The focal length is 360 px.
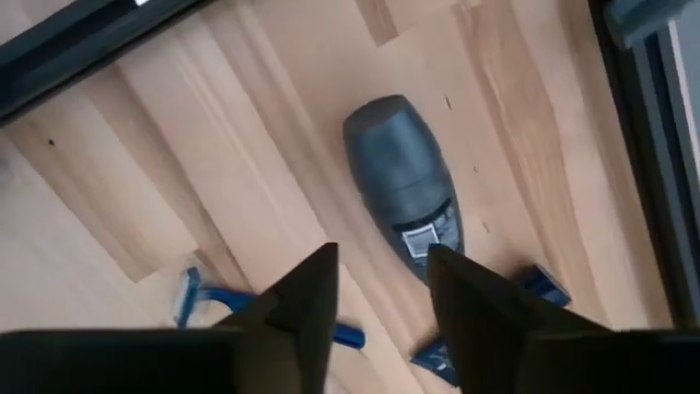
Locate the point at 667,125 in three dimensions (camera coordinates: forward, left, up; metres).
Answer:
(0.183, -0.165, 0.039)

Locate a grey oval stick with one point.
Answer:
[404,186]

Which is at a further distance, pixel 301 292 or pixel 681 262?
pixel 681 262

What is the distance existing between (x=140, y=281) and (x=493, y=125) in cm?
22.1

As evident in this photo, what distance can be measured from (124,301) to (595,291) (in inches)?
11.80

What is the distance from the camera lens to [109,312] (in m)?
0.21

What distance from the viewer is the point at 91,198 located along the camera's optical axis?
188 millimetres

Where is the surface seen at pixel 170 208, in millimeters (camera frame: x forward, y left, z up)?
(193, 100, -4)

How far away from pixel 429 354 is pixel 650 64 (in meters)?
0.20

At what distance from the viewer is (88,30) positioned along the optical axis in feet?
0.49

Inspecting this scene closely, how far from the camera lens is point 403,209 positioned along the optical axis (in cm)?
16.4

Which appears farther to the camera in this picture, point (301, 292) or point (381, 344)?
point (381, 344)

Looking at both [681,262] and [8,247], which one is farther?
[681,262]

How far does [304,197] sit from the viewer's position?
198 mm

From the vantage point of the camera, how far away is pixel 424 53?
0.18m

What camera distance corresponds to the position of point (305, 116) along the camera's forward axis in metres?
0.18

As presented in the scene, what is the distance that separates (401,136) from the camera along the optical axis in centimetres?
15.1

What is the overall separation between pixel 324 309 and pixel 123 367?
5.0cm
